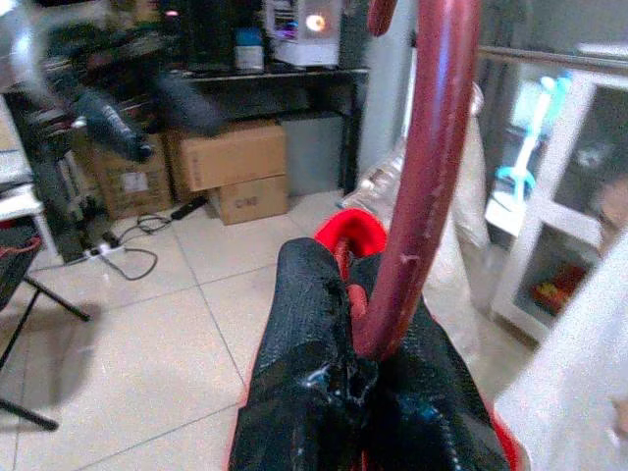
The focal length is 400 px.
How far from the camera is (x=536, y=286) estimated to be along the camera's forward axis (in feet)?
3.644

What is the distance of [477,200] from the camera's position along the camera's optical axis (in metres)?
0.785

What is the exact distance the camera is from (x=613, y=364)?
1.766 ft

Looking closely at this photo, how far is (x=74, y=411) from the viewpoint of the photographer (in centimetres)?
97.8

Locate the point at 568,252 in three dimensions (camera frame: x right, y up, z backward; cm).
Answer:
(68.4, -5.9, -103.2)

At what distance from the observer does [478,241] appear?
0.788 meters

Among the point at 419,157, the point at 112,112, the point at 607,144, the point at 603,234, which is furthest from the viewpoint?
the point at 607,144

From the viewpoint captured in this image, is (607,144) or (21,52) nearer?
(21,52)

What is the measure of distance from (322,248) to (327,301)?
0.020 m

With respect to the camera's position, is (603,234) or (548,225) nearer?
(603,234)

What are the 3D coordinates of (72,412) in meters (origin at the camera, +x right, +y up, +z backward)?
(-0.602, -0.457, -0.976)

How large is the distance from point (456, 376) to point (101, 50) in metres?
0.255

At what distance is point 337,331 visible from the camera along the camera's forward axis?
0.061 meters

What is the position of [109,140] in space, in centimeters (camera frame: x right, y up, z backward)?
(-10.2, 4.5, -19.7)

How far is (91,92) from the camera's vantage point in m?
0.213

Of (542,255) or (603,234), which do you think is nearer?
(603,234)

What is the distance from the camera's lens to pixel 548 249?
1.053m

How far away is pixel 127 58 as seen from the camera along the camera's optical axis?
23.1 cm

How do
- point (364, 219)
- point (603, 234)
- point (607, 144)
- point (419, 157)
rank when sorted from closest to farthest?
point (419, 157)
point (364, 219)
point (603, 234)
point (607, 144)

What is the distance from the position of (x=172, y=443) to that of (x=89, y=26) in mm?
943

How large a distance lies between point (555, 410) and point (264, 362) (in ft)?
2.582

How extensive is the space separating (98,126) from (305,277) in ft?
0.583

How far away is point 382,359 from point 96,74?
0.242m
